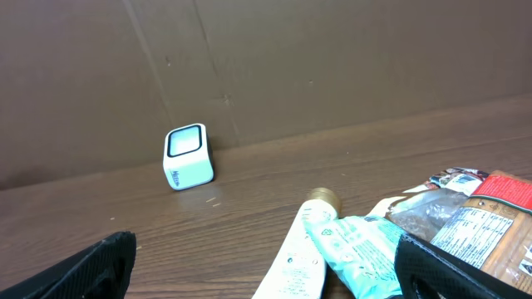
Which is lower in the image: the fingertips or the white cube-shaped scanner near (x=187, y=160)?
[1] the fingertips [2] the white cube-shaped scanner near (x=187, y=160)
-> [1] the fingertips
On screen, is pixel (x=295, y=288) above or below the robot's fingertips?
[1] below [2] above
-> [1] below
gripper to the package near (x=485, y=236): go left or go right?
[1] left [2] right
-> [2] right
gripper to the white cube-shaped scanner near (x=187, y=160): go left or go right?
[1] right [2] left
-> [2] left
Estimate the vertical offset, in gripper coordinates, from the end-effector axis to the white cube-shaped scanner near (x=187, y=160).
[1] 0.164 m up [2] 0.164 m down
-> [2] 0.164 m down
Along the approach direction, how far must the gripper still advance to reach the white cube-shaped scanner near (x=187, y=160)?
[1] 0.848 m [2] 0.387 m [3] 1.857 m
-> [2] 0.387 m
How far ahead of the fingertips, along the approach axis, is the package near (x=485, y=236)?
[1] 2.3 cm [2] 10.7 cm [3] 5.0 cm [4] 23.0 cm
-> [2] 10.7 cm
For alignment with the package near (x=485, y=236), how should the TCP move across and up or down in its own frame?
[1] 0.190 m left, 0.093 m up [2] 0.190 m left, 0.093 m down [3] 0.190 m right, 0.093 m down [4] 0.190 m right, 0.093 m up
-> [3] 0.190 m right, 0.093 m down
